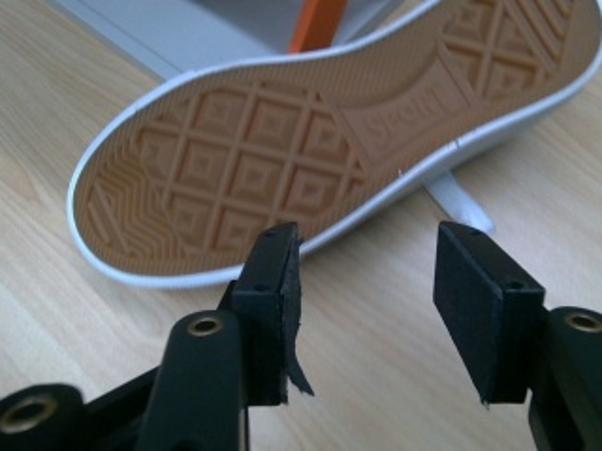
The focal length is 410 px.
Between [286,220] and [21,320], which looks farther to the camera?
[21,320]

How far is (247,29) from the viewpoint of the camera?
0.255 m

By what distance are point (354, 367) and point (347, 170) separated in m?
0.091

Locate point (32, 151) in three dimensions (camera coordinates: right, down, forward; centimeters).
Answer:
(-15.2, -4.2, 24.3)

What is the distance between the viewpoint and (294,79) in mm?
174

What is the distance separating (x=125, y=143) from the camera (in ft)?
0.604

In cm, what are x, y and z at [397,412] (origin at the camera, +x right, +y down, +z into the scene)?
(4.4, 8.4, 18.0)

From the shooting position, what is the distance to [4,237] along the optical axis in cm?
22.4

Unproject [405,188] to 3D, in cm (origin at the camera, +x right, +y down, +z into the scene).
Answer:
(4.5, -1.6, 17.2)

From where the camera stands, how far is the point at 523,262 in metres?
0.201

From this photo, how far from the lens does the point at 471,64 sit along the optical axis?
16.9 centimetres

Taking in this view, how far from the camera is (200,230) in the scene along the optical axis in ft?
0.574

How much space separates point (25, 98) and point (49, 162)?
51 mm

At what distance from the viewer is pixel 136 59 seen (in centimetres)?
25.6

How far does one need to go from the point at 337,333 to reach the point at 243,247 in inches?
2.52

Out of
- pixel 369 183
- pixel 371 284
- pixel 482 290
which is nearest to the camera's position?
pixel 482 290

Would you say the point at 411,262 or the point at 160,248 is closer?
the point at 160,248

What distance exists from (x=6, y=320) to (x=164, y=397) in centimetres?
19.7

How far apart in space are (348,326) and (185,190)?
0.320 feet

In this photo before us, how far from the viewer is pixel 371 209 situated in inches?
6.61

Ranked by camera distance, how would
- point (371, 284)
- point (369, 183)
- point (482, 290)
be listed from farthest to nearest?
point (371, 284) → point (369, 183) → point (482, 290)

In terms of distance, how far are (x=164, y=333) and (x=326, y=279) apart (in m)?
0.082

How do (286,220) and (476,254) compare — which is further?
(286,220)
